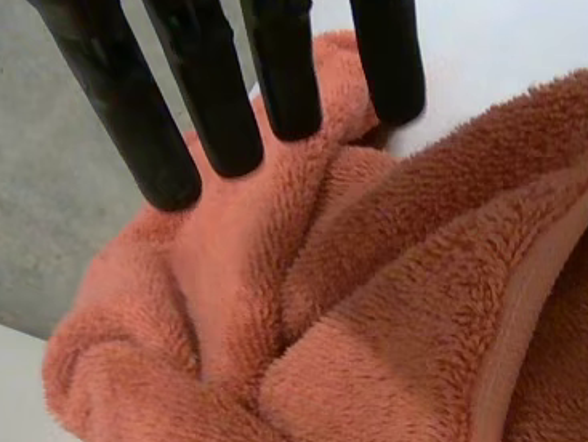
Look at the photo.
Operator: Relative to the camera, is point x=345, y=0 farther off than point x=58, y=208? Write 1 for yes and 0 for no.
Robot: 0
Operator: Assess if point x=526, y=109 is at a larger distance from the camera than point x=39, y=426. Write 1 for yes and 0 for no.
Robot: 0
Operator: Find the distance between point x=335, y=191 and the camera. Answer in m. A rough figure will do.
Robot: 0.20 m
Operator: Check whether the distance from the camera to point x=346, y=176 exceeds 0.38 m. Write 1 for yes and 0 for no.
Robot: 0
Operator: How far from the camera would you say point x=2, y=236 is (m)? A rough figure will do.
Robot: 0.53 m
